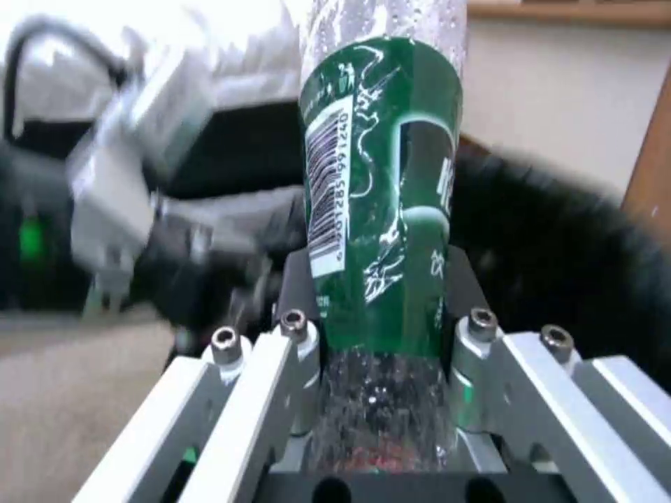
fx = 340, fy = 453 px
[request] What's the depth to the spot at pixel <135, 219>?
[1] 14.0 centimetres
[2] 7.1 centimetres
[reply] 1
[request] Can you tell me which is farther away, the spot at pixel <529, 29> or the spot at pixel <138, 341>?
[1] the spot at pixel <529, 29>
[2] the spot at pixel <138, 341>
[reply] 2
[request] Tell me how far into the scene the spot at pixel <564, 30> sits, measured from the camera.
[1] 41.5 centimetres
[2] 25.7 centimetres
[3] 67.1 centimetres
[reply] 1
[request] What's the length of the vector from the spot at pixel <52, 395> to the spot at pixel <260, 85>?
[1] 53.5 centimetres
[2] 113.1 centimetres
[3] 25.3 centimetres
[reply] 1
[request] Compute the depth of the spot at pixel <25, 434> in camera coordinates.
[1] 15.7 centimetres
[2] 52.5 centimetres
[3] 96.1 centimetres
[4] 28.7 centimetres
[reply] 2
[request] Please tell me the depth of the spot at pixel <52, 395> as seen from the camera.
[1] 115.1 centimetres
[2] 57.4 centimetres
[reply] 2
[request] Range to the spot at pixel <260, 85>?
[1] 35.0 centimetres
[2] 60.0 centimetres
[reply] 2
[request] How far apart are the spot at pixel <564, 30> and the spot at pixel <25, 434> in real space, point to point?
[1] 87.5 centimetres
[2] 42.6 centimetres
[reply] 1
